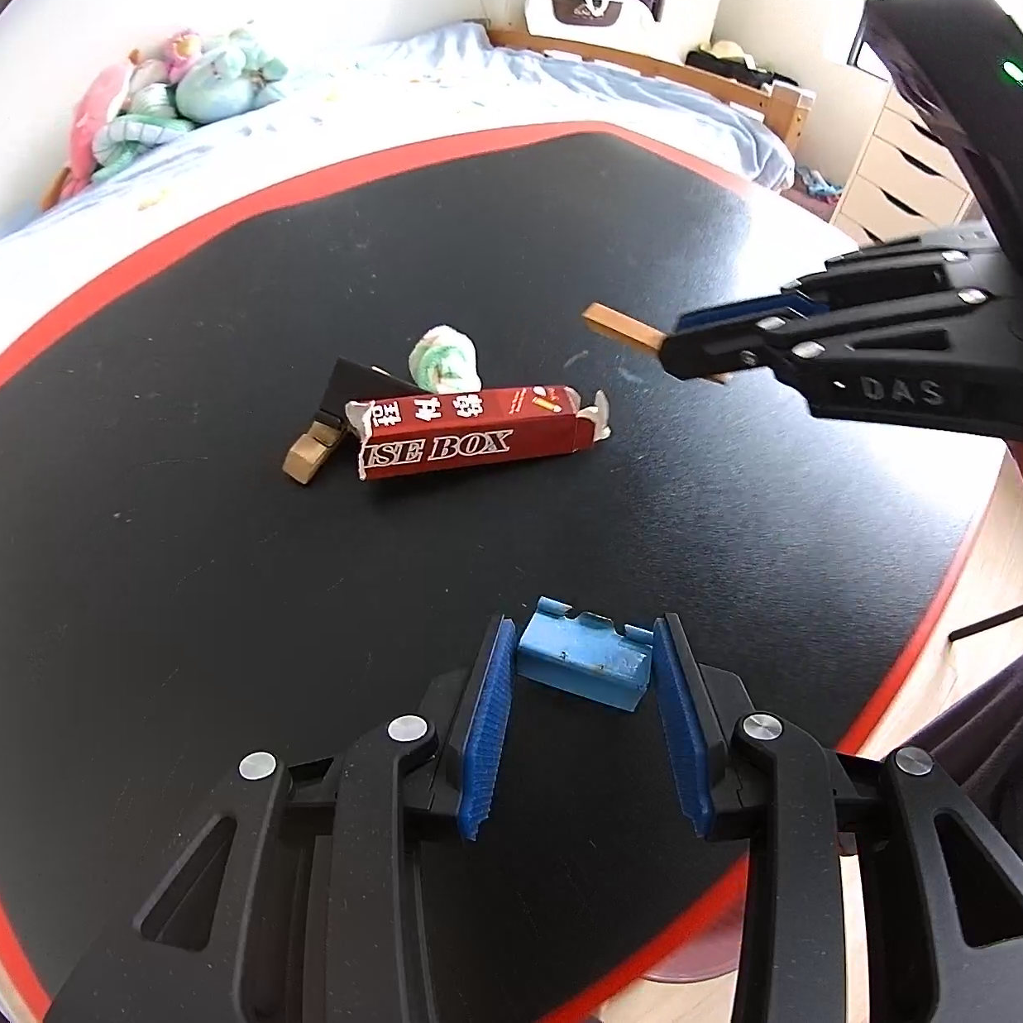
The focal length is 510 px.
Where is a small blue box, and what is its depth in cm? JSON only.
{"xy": [585, 661], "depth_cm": 11.6}
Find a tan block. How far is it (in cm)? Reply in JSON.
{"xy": [305, 458], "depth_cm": 16.4}
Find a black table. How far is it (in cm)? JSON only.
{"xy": [166, 611], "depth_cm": 13.2}
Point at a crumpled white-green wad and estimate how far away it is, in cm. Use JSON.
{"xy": [445, 364], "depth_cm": 18.4}
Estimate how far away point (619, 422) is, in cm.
20.1
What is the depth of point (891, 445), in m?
0.220
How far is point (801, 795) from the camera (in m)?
0.061
